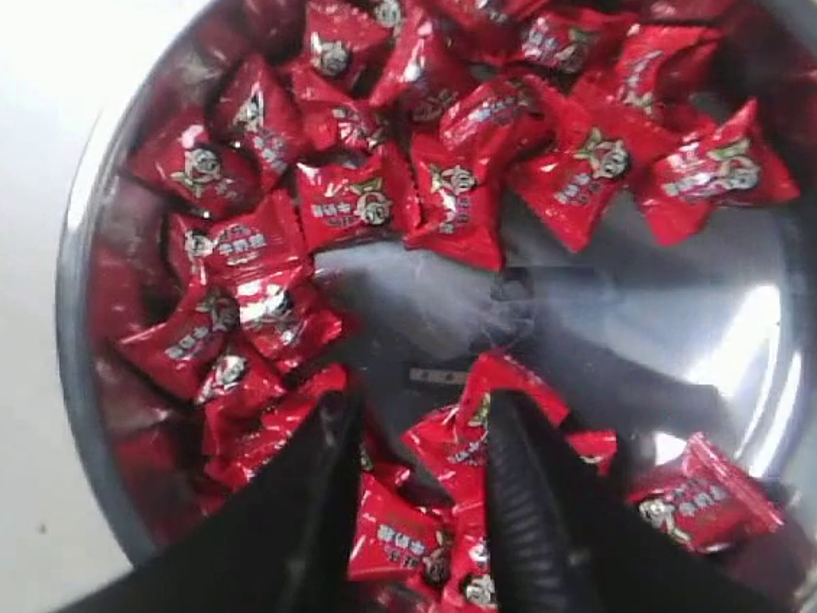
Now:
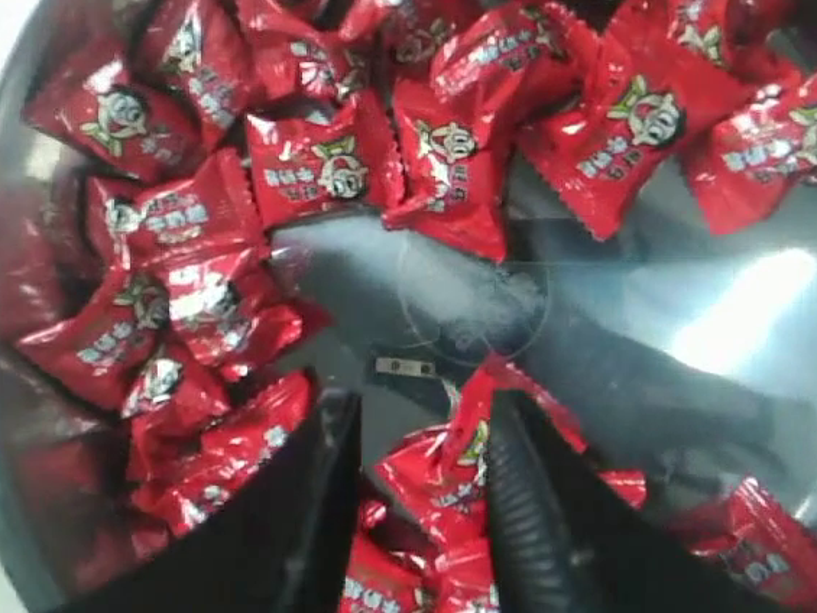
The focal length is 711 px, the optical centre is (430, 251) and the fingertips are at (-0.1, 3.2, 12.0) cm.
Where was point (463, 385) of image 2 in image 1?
[470, 370]
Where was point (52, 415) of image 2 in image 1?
[141, 403]
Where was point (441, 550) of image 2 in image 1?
[456, 500]
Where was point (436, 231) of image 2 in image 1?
[446, 249]
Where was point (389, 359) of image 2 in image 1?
[411, 351]
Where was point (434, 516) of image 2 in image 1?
[449, 475]
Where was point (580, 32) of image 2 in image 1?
[551, 96]
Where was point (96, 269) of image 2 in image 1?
[172, 289]
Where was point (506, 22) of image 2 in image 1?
[496, 91]
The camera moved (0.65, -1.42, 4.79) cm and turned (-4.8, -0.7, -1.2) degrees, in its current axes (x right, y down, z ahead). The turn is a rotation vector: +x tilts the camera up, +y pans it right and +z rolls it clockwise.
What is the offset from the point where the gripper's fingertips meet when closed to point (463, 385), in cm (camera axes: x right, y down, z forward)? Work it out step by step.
Same point in image 1: (470, 370)
Lens distortion: small
Corrected for the turn = (470, 370) rotated by (4.8, 0.7, 1.2) degrees = (476, 310)
Shift in y = 310 - 385 = -75 px
Pixels from centre = 310 - 251 = 59 px
Depth = (focal length * move down - pixels from centre * move ahead) / shift = (711 * (-1.42) - 59 * 4.79) / (-75) = (-1009.62 - 282.61) / (-75) = -1292.23 / (-75) = 17.2 cm
Right of the camera = (x - centre x) * depth / focal length = (463 - 430) * 17.2 / 711 = 0.8 cm
Down from the camera = (y - centre y) * depth / focal length = (385 - 251) * 17.2 / 711 = 3.2 cm
From the fingertips = (right, down, depth) - fingertips = (0.8, 3.2, 17.2) - (-0.1, 3.2, 12.0) = (0.9, 0.0, 5.2) cm
Would closing now pinch that exact spot? no
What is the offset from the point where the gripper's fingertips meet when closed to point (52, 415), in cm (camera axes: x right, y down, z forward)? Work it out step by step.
Same point in image 1: (141, 403)
Lens distortion: small
Corrected for the turn = (141, 403) rotated by (4.8, 0.7, 1.2) degrees = (153, 335)
Shift in x = 153 - 52 = 101 px
Pixels from centre = 153 - 430 = -277 px
Depth = (focal length * move right - pixels from centre * move ahead) / shift = (711 * 0.65 - (-277) * 4.79) / 101 = (462.15 - (-1326.83)) / 101 = 1788.98 / 101 = 17.7 cm
Right of the camera = (x - centre x) * depth / focal length = (52 - 430) * 17.7 / 711 = -9.4 cm
Down from the camera = (y - centre y) * depth / focal length = (415 - 251) * 17.7 / 711 = 4.1 cm
From the fingertips = (right, down, depth) - fingertips = (-9.4, 4.1, 17.7) - (-0.1, 3.2, 12.0) = (-9.3, 0.9, 5.7) cm
Would closing now pinch that exact spot? no
